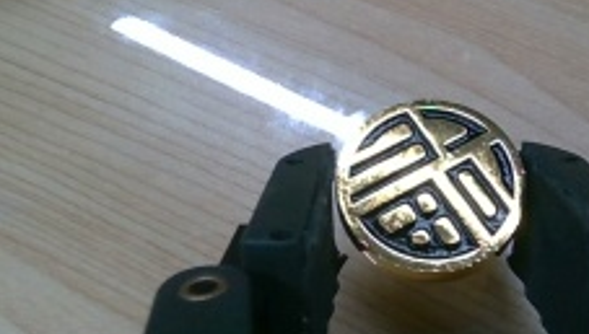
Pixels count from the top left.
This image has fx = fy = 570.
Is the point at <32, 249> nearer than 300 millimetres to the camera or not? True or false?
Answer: True.
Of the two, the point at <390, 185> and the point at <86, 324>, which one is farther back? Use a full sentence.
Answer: From the camera's viewpoint, the farther of the point at <390, 185> and the point at <86, 324> is the point at <86, 324>.
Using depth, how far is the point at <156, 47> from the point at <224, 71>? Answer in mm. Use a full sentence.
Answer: As the crow flies, the point at <156, 47> to the point at <224, 71> is 21 millimetres.
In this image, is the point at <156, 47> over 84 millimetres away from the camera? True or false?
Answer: True.
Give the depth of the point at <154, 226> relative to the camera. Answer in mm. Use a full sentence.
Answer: Looking through the camera, the point at <154, 226> is about 132 millimetres away.
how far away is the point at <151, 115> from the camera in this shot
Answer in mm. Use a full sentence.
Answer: The point at <151, 115> appears at a camera distance of 145 millimetres.
